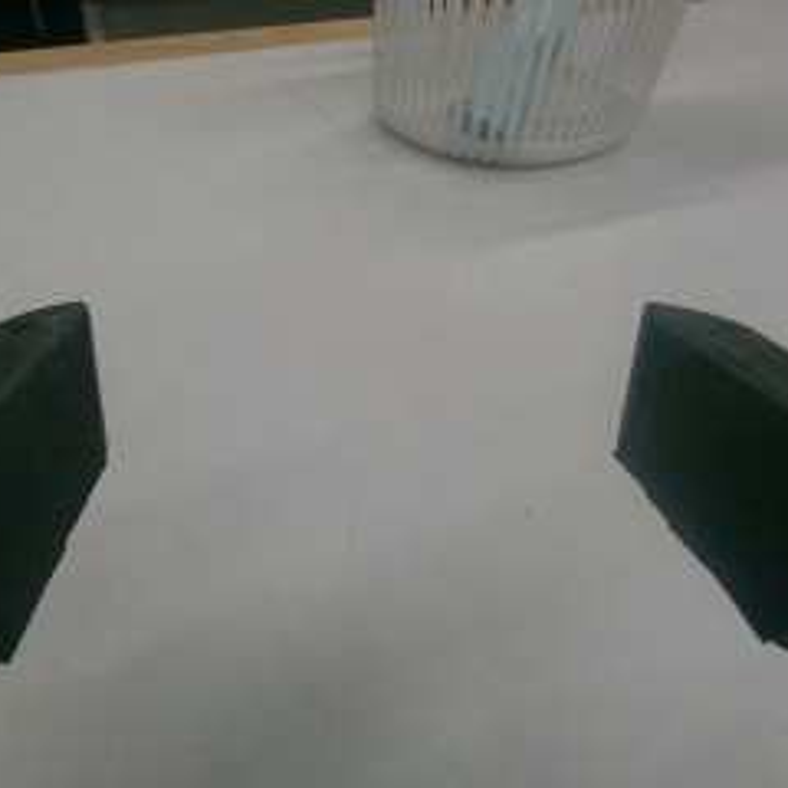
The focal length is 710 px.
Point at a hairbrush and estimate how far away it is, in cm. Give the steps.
Pixel: (533, 41)
Endpoints: (482, 46), (541, 77)
Apparent size = √((541 - 482)² + (77 - 46)²) = 67 px
Real size ≈ 2.5 cm
Depth = focal length · real size / apparent size = 710 · 2.5 / 67 = 26.5 cm
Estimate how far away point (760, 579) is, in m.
0.082
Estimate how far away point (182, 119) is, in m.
0.319
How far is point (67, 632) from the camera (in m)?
0.138
